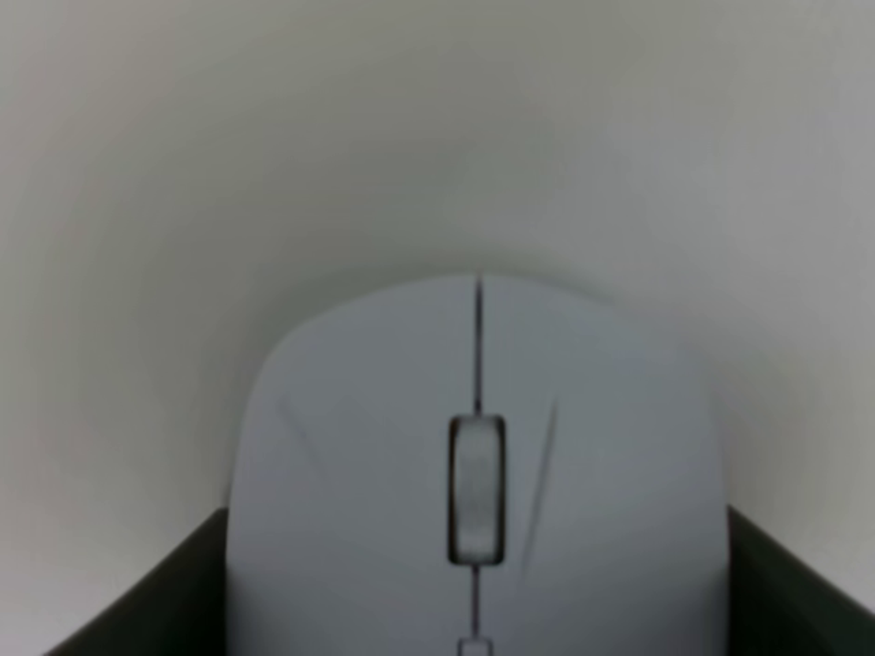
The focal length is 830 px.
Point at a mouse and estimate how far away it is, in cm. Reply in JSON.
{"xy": [479, 470], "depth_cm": 8.8}
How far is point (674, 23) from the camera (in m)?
0.085
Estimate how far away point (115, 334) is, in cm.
9.8
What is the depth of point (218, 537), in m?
0.092
